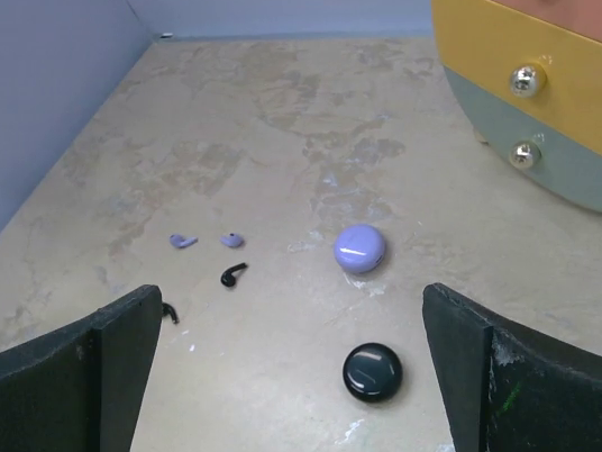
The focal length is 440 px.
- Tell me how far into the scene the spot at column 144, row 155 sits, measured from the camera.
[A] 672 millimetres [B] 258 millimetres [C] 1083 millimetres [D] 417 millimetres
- A
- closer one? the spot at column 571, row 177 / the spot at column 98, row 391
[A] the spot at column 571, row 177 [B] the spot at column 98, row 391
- B
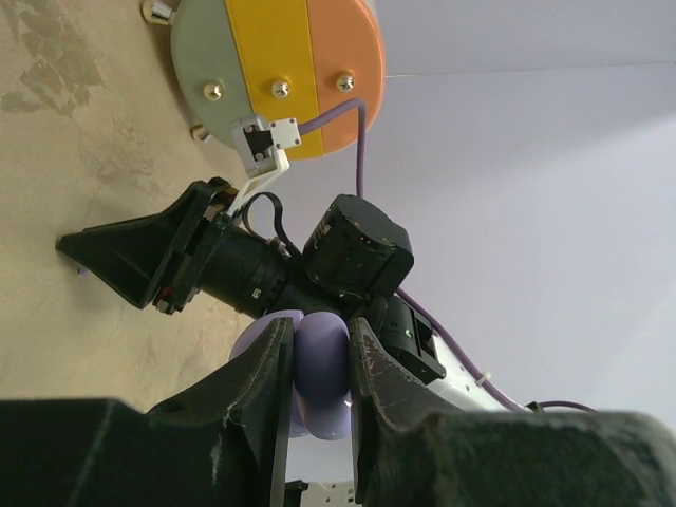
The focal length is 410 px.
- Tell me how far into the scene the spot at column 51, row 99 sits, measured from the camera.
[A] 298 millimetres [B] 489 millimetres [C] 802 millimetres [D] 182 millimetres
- A
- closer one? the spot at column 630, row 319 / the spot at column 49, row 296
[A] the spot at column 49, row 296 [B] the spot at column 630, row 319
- A
